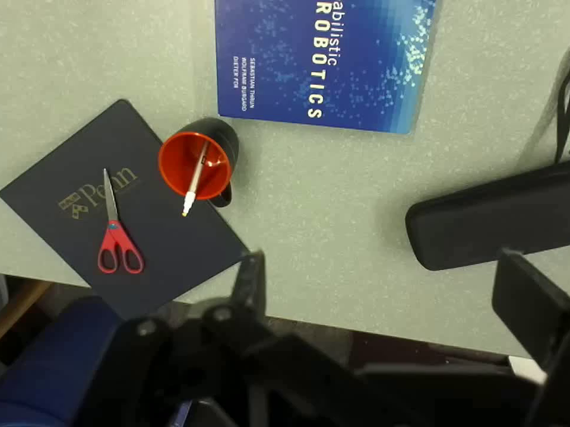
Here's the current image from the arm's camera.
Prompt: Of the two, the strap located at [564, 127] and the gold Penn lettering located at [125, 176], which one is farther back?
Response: The gold Penn lettering.

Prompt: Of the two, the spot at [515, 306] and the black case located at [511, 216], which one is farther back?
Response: The black case located at [511, 216].

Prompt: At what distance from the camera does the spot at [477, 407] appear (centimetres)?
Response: 8.5 centimetres.

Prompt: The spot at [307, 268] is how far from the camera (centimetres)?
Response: 68.4 centimetres.

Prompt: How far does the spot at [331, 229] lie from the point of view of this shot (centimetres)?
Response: 64.1 centimetres.

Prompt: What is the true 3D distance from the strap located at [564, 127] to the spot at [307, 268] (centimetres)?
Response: 39.2 centimetres.

